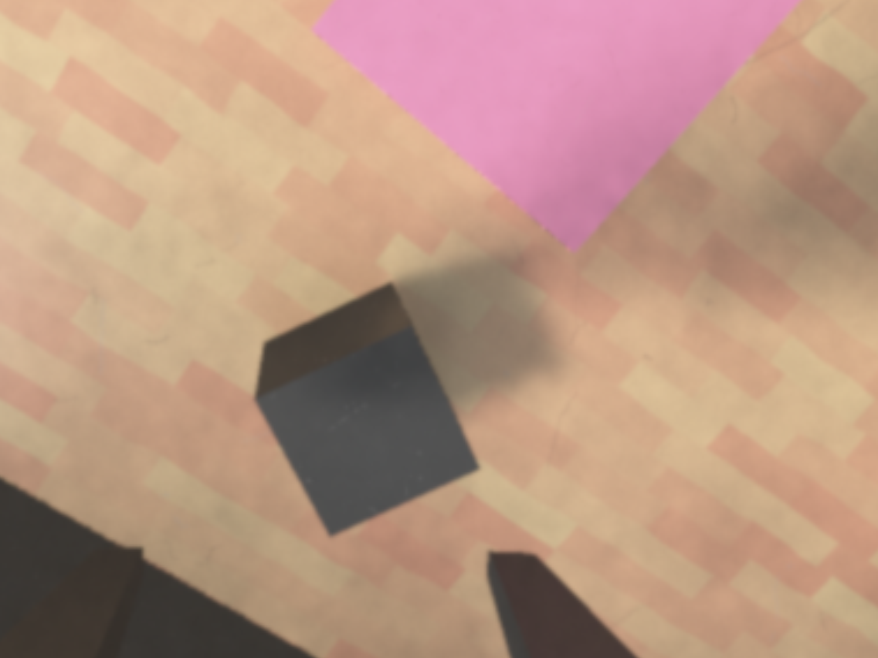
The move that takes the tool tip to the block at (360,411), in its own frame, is 1.0 centimetres right, 0.7 centimetres up and 4.7 centimetres forward.
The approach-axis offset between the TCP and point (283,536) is 8.8 centimetres.
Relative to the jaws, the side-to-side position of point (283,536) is 1.1 centimetres left.
